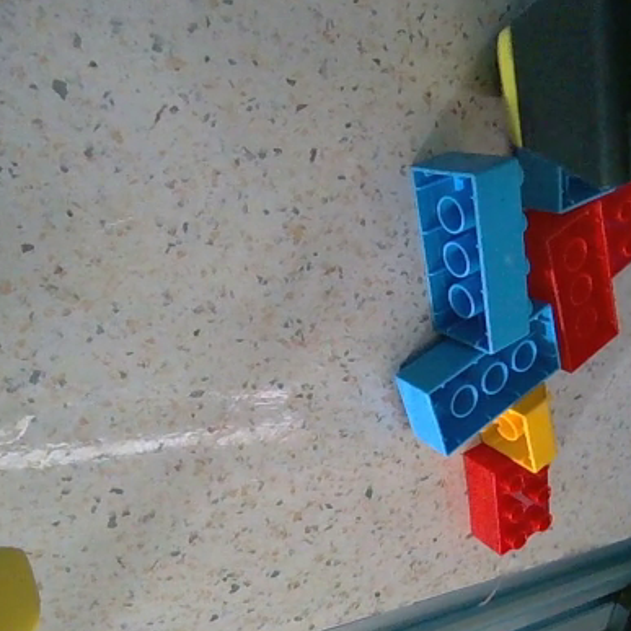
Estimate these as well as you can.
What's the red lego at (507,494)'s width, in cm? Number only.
3.6
